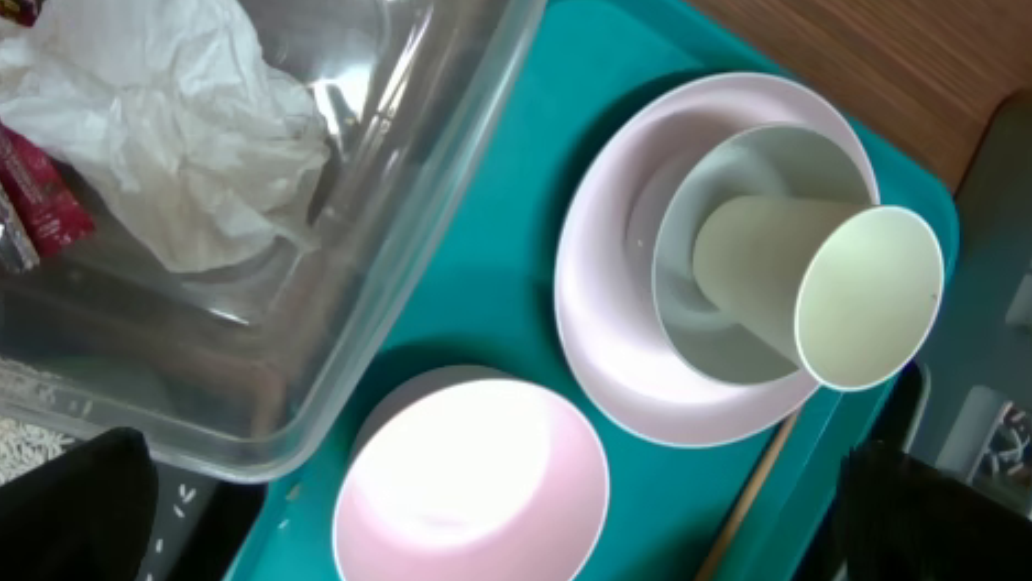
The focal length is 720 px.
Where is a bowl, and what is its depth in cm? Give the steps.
Location: (476, 487)
Edge pixels: (342, 487), (608, 487)
Size in the image = 608 − 342 = 266 px
Physical size ≈ 11.6 cm
Depth = focal length × physical size / size in the image = 720 × 11.6 / 266 = 31.4 cm
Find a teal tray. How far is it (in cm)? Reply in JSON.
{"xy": [626, 40], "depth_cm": 33.3}
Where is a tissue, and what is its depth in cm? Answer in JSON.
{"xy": [133, 82], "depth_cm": 23.9}
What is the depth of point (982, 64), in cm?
41.2
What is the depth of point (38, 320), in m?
0.258
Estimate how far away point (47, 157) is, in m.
0.234
